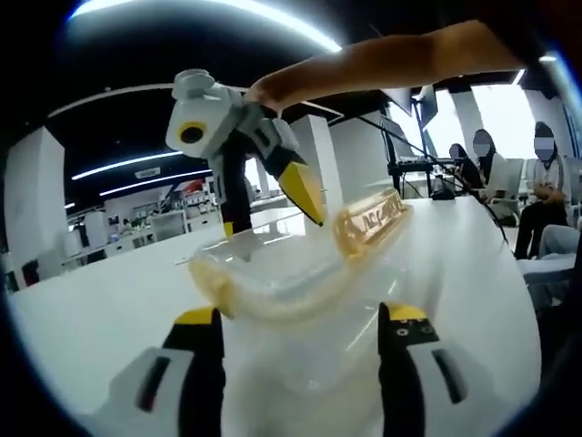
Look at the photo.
From the lens, the point at (x=350, y=185) is about 547.1 cm away.
From the viewpoint, the point at (x=360, y=130) is farther than the point at (x=244, y=360) by approximately 473.6 cm.
In the real scene, the point at (x=360, y=130) and the point at (x=350, y=185) are separated by 165.6 cm, point to point.
The point at (x=352, y=346) has a depth from the camera of 10.5 cm.
